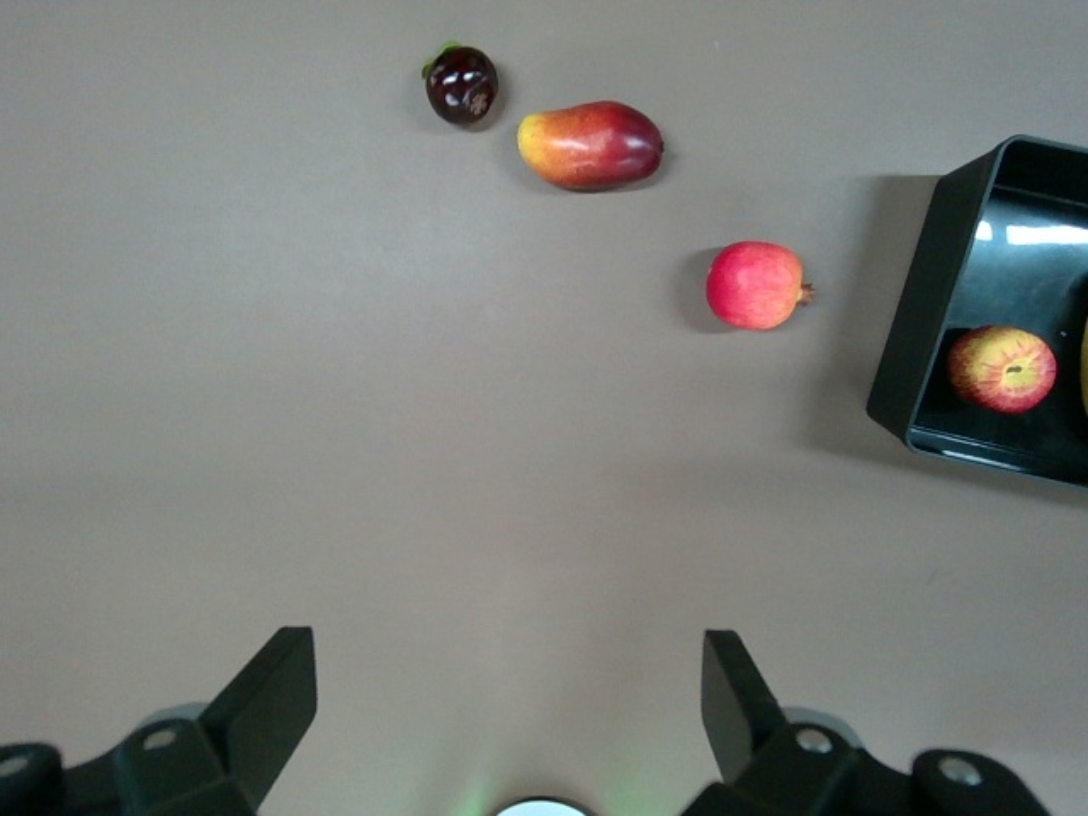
the oblong red mango-like fruit at (589,147) distance from viewpoint: 53.2 cm
estimated width of the pinkish-red round fruit at (755,284): 8.2 cm
width of the oblong red mango-like fruit at (589,147): 6.8 cm
the box z-depth: 53.7 cm
the small dark fruit at (463,85) aperture needed: 6.2 cm
the small dark fruit at (463,85) distance to camera: 53.8 cm
the oblong red mango-like fruit at (589,147) estimated length: 11.5 cm
